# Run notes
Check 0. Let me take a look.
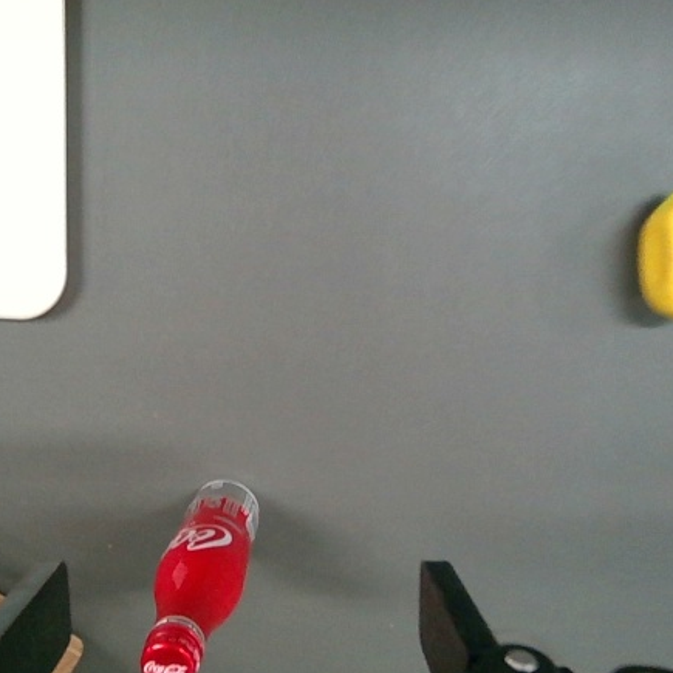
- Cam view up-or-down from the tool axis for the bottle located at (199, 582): down
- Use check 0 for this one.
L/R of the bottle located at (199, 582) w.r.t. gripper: left
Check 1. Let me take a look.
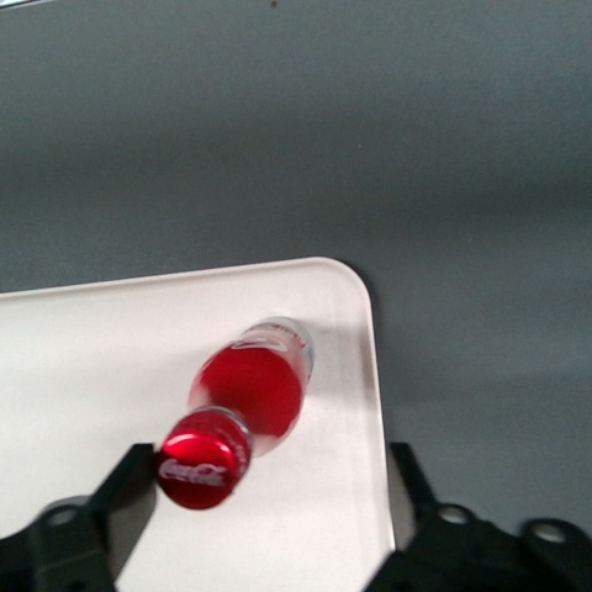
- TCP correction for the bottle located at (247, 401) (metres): left 0.010 / up 0.007
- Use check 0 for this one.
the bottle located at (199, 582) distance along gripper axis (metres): 0.154
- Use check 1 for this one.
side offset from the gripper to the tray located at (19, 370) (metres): left 0.195
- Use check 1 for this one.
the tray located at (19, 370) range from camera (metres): 0.349
